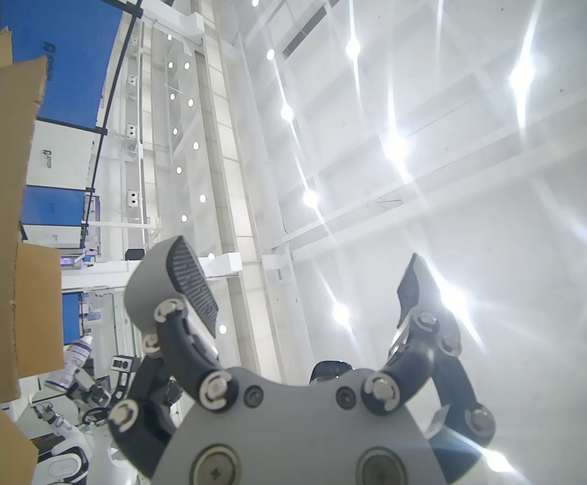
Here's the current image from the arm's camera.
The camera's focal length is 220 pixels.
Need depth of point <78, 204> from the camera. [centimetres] around 311.6 centimetres
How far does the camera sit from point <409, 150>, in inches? around 142.1 inches
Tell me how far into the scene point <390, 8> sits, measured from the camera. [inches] around 137.3 inches
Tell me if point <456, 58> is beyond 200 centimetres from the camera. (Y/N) Y
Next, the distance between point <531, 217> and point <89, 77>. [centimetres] around 535.0 centimetres
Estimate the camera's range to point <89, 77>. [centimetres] around 173.2 centimetres
